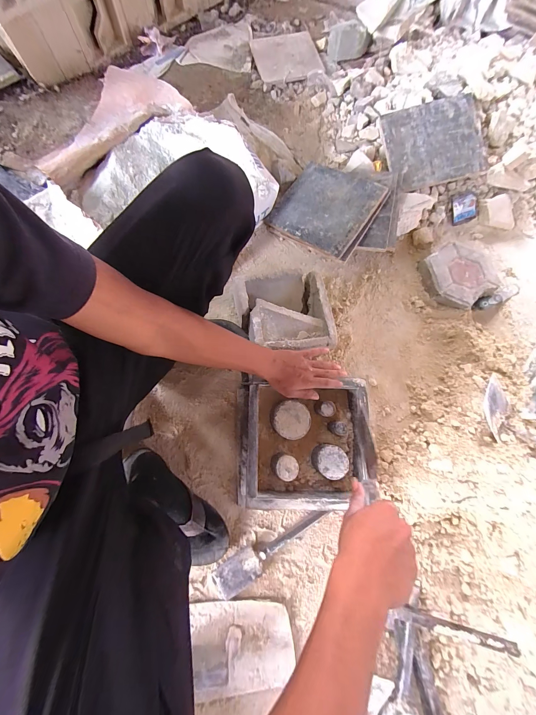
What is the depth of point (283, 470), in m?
0.521
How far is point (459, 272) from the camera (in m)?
0.757
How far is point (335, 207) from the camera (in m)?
0.792
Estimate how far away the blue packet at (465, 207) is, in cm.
86.2
